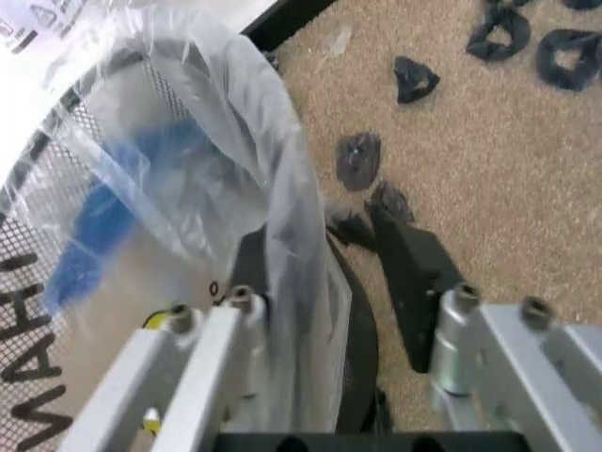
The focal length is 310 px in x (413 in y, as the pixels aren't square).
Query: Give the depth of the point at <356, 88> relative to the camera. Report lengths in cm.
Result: 41.2 centimeters
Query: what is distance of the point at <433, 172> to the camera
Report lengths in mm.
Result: 350 millimeters
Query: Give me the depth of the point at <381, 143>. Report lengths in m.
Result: 0.382 meters
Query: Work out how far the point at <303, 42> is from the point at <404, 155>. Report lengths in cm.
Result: 21.2 centimeters
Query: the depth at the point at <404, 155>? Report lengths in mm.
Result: 367 millimeters
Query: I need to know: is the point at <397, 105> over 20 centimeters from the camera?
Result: Yes
